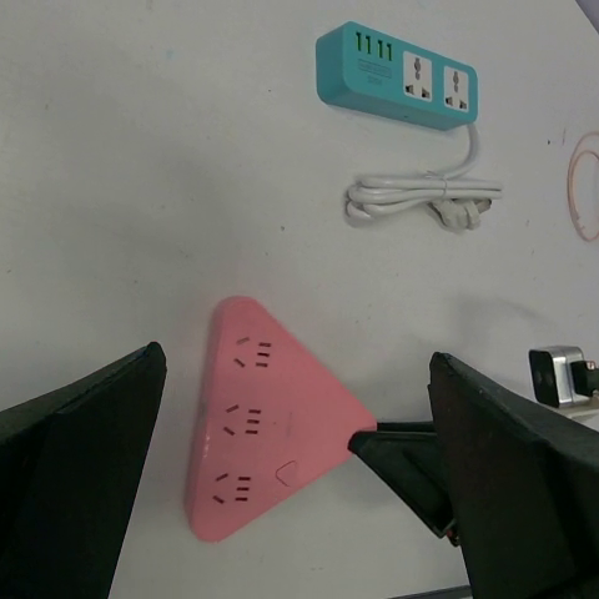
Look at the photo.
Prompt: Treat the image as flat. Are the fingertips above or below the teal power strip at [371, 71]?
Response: below

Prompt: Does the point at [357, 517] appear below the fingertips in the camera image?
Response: yes

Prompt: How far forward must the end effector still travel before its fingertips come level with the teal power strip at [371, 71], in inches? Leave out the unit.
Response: 10.8

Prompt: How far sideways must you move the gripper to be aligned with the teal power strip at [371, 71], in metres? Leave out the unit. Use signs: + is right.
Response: 0.043

